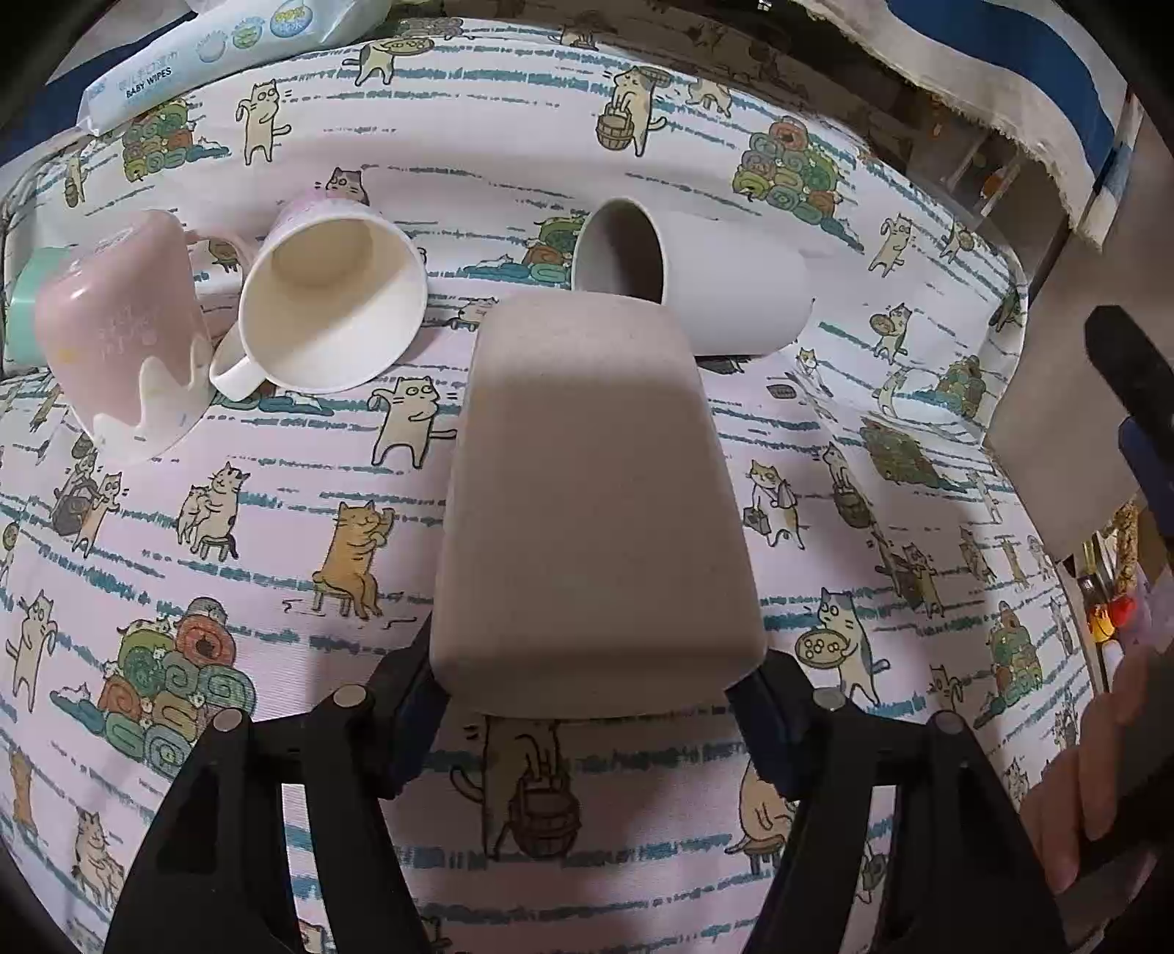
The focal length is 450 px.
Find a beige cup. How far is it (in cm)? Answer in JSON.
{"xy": [593, 497], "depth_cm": 8.4}
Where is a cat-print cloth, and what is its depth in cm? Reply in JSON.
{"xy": [221, 514], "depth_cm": 12.8}
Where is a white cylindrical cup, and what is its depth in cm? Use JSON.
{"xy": [704, 278], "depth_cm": 17.3}
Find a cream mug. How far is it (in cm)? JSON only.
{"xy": [328, 307], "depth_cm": 19.4}
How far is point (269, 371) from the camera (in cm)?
14.7
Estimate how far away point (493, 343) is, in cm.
10.7
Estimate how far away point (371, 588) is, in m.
0.13
